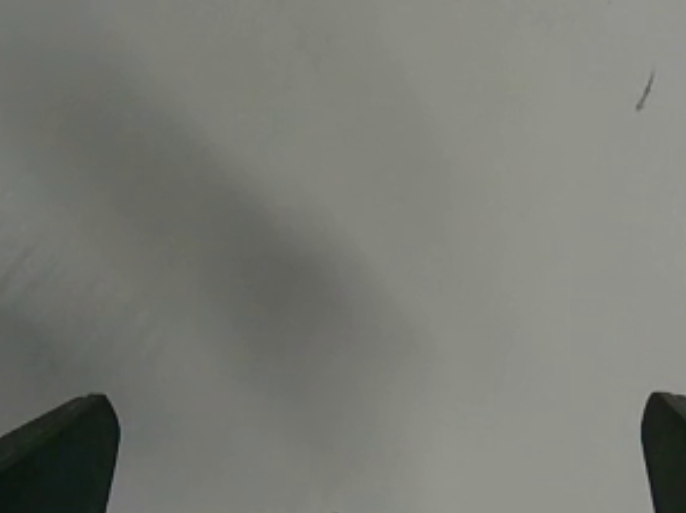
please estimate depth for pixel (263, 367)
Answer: 0.200 meters
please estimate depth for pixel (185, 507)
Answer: 0.193 meters
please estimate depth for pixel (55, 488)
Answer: 0.125 meters
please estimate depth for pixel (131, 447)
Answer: 0.185 meters
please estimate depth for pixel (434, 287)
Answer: 0.223 meters
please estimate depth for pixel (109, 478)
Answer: 0.150 meters
